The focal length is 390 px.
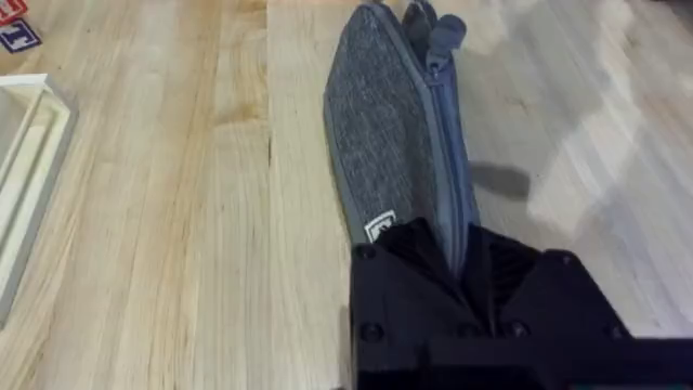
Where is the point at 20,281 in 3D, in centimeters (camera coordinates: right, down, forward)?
(-21.2, 5.4, 25.8)

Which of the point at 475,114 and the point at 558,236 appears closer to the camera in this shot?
the point at 558,236

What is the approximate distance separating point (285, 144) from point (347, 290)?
12.8 cm

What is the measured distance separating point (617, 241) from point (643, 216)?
3.0 centimetres

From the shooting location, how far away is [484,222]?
272mm

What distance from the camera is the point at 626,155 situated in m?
0.30

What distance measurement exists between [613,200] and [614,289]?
6.7 centimetres

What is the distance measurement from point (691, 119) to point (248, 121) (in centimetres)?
35.4

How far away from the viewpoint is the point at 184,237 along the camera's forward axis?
27.1cm

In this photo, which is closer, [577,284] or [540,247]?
[577,284]

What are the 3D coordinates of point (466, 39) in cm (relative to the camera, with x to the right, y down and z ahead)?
(11.5, -14.9, 37.0)

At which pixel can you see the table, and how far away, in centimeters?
(162, 217), 28.0 centimeters

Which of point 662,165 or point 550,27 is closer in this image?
point 662,165

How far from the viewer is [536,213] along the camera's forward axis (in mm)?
274

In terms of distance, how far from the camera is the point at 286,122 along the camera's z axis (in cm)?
32.2

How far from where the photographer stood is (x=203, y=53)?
0.37 meters

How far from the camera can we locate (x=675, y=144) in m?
0.30

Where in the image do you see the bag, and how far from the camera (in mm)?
(395, 129), 215 mm

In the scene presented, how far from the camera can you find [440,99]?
0.19 metres
